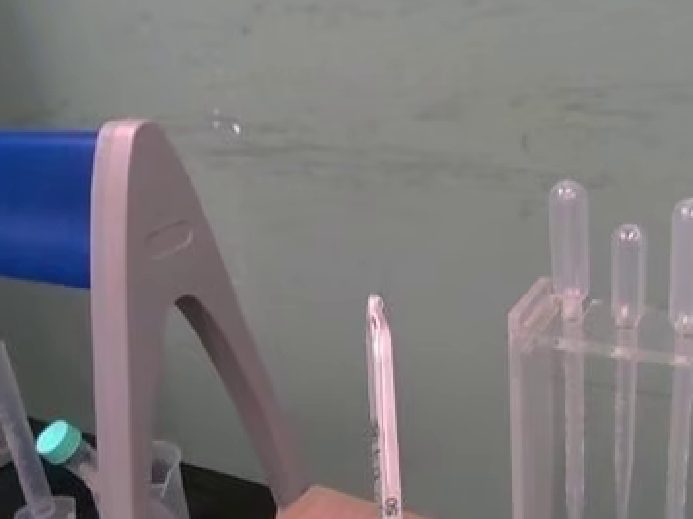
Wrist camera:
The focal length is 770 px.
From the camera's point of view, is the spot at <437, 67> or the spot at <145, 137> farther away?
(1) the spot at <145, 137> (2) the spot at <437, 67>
2
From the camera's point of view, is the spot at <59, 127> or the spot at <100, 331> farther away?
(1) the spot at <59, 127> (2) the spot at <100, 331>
1
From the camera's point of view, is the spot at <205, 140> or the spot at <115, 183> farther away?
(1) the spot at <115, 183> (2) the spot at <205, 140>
2
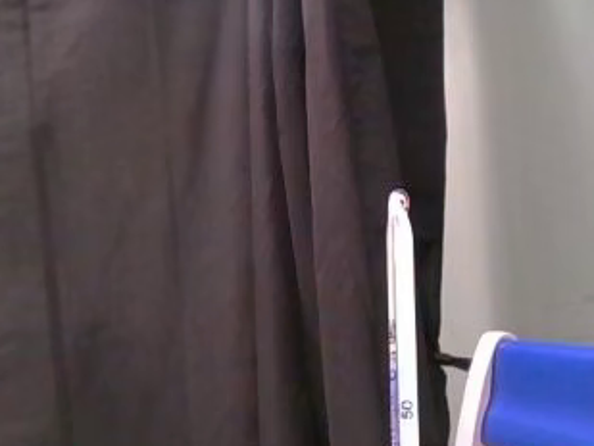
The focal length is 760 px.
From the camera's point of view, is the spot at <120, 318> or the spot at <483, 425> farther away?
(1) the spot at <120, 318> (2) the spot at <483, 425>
1
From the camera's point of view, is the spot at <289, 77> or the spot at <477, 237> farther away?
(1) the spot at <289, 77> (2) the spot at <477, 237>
2
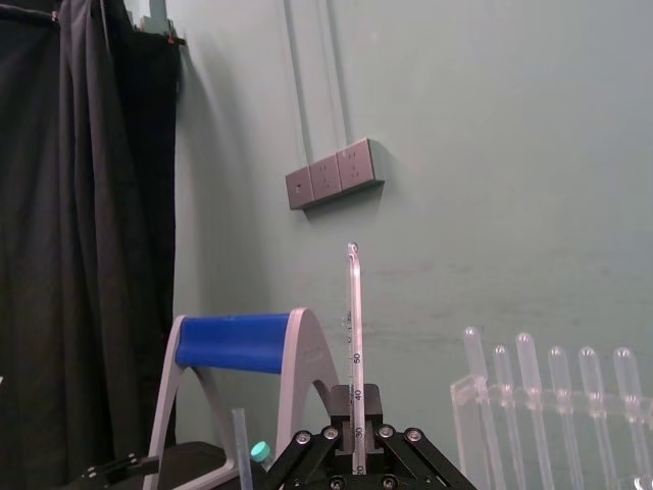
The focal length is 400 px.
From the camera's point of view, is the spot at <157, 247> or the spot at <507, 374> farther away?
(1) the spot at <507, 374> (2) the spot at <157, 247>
2
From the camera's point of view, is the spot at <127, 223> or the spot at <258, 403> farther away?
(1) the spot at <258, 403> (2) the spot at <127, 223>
1
